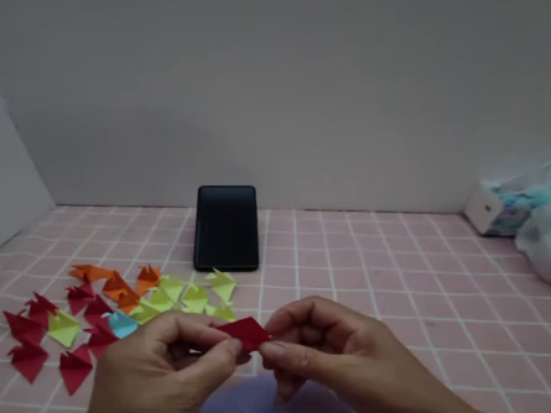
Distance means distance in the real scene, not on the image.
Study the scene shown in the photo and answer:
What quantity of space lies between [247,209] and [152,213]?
0.168 m

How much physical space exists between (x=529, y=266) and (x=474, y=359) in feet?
0.705

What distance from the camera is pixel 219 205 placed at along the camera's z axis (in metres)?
0.509

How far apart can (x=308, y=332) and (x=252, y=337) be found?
0.044m

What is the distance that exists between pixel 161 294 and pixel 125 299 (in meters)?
0.038

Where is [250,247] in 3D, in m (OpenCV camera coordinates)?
(-0.032, 0.066, 0.466)

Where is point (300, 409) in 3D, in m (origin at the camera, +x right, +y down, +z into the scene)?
(0.019, 0.195, 0.247)

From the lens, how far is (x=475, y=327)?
0.368 meters

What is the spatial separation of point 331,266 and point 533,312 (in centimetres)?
21.2

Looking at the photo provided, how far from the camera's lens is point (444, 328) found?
1.190 feet

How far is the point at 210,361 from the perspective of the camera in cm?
19.8

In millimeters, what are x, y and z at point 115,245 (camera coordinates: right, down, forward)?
(-213, 67, 491)

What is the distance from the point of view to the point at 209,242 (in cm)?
46.4

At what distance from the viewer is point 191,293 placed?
1.266 ft

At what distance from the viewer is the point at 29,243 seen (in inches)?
19.09

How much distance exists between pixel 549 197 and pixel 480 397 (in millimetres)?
354

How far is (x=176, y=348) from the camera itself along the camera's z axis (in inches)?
9.03

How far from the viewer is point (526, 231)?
0.514 metres
